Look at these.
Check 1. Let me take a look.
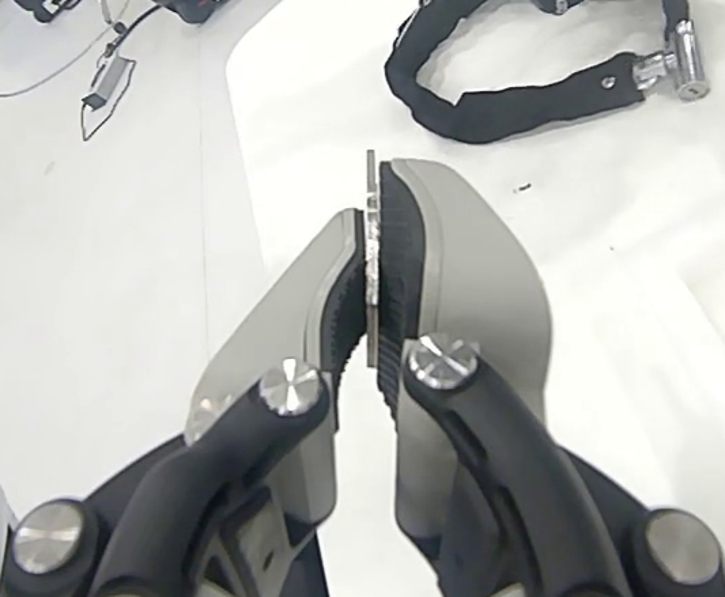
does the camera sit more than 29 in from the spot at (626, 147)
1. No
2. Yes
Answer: 1. No
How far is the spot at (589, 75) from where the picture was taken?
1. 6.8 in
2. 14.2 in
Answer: 2. 14.2 in
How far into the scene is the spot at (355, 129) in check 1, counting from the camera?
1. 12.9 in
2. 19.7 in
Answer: 2. 19.7 in
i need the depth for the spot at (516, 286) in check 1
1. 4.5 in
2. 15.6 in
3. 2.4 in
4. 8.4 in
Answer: 1. 4.5 in
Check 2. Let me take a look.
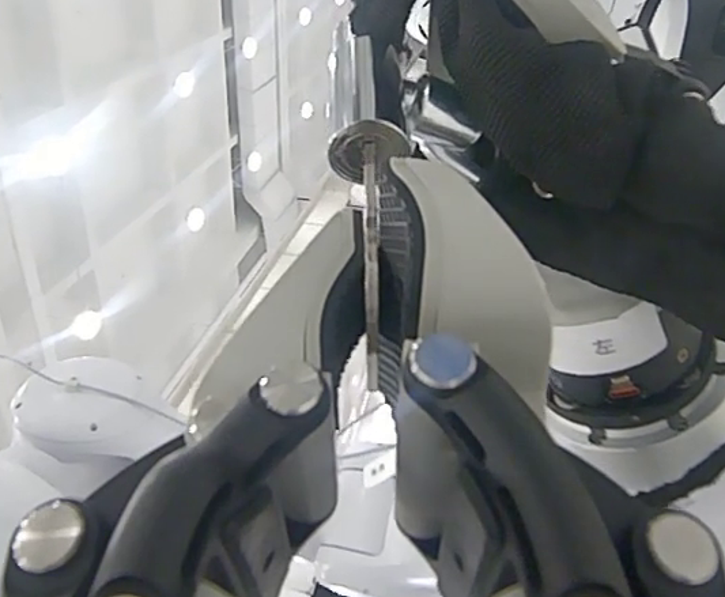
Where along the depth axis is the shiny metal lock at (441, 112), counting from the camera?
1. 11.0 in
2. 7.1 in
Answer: 2. 7.1 in
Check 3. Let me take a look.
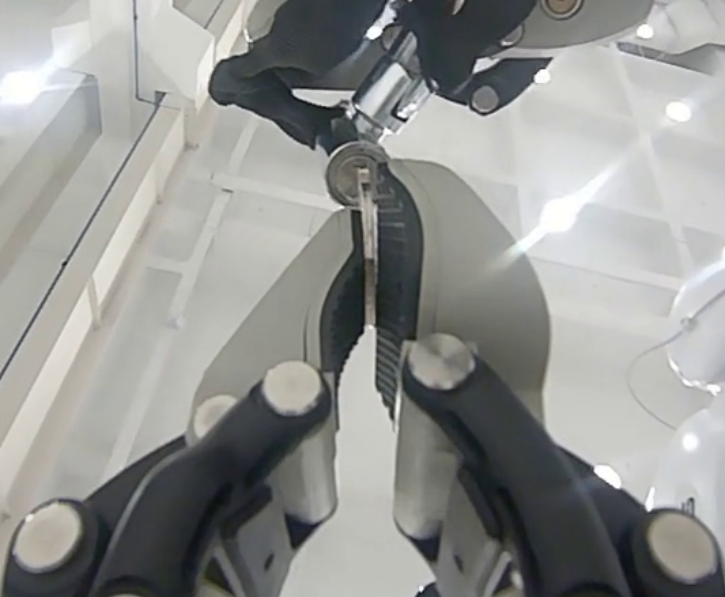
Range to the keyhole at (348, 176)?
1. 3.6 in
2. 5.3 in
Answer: 2. 5.3 in
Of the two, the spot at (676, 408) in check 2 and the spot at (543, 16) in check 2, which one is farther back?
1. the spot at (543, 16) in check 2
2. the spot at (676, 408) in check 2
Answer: 2. the spot at (676, 408) in check 2
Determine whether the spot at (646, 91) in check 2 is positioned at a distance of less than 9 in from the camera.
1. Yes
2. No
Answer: 1. Yes
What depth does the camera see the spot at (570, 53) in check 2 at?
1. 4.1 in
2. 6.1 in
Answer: 2. 6.1 in
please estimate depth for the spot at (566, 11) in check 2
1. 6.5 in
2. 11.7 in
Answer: 1. 6.5 in
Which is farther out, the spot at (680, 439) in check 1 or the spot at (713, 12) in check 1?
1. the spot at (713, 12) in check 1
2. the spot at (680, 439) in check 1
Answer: 1. the spot at (713, 12) in check 1
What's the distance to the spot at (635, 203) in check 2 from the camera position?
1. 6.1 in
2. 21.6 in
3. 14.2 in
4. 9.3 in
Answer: 1. 6.1 in
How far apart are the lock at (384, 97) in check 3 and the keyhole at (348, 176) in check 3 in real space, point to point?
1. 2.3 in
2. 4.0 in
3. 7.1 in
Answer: 1. 2.3 in
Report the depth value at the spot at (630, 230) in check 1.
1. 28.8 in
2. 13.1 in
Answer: 2. 13.1 in
